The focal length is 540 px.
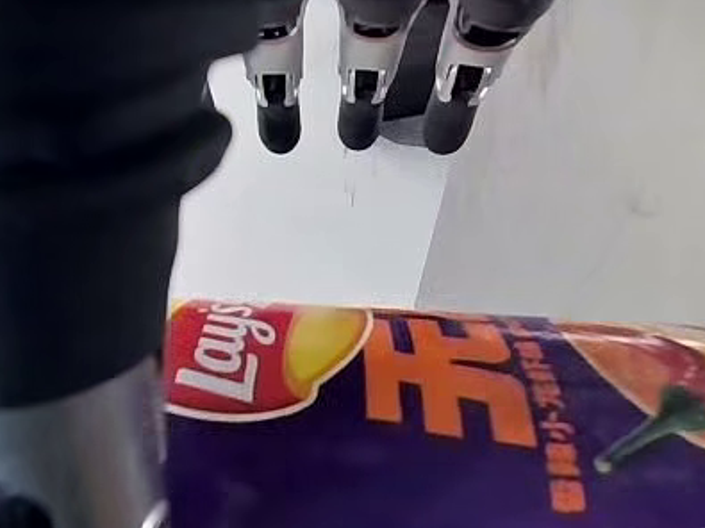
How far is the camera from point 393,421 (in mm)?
86

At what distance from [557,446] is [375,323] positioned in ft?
0.111

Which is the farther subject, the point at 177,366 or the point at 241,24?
the point at 177,366

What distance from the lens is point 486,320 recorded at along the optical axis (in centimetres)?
11.0

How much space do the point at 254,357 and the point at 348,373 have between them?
0.016 m

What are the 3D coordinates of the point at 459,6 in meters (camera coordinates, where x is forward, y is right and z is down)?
(0.133, 0.025, -0.062)

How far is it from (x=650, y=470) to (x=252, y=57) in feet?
0.447

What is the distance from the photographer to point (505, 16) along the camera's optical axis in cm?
12.5

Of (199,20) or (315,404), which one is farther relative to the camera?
(315,404)

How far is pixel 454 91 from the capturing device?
0.179 m

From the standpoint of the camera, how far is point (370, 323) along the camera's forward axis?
9.9 centimetres

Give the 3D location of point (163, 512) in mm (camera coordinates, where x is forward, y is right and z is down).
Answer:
(71, -26, 34)

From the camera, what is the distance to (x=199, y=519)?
7.6 cm

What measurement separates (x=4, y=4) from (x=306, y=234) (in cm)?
59.1

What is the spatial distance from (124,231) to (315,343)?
47 mm

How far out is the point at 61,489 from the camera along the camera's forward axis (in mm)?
58

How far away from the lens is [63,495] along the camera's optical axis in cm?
5.9

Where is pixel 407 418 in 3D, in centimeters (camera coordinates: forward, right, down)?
(8.6, 0.8, 2.4)

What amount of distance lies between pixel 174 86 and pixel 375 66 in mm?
140

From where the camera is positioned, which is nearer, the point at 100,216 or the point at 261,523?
the point at 100,216

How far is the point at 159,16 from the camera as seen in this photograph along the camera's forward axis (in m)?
0.046
